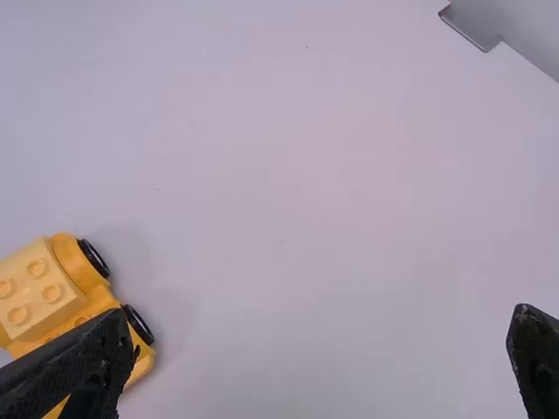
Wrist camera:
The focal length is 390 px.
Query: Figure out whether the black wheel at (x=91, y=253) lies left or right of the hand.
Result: left
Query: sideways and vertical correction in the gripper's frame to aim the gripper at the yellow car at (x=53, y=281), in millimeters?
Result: 133 mm to the left; 54 mm down
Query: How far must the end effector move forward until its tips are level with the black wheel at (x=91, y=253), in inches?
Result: 4.2 in
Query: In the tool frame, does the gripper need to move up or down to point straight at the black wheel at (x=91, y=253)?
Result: down
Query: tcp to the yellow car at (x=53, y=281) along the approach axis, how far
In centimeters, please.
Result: 8.2 cm
